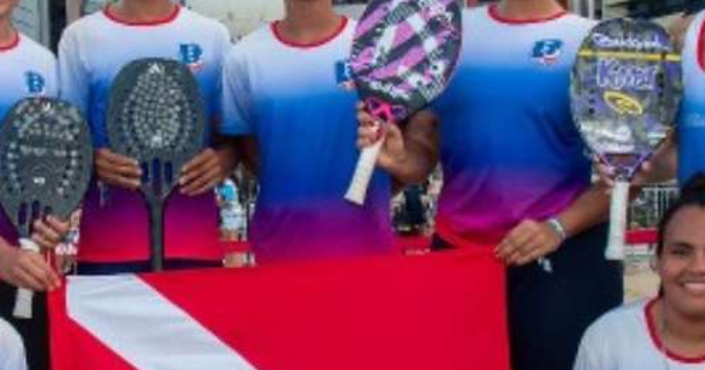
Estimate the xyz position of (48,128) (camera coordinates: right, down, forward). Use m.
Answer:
(-0.91, -0.17, 3.82)

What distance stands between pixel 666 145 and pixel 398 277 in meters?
0.87

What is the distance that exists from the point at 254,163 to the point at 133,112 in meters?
0.54

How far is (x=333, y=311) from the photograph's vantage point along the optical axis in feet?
12.7

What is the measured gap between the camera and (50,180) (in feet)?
12.6

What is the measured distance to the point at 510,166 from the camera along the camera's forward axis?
3.94m

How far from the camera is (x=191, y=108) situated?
13.1 feet

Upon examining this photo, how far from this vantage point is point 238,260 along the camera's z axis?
1507 cm

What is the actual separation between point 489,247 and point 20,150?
4.72 feet

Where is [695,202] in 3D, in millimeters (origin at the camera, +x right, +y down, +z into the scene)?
(897, 48, 3476)

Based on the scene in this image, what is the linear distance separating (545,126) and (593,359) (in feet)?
2.43

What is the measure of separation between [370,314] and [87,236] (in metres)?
1.02

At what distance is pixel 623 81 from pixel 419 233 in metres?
12.5

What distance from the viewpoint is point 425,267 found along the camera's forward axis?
12.7 feet

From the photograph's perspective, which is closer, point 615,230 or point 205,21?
point 615,230

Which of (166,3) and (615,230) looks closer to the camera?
(615,230)

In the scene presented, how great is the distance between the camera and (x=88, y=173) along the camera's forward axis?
386 cm

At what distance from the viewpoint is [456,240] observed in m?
4.07

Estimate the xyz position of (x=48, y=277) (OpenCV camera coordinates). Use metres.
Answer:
(-0.90, 0.27, 3.75)

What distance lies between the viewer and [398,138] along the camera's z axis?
3.96 m
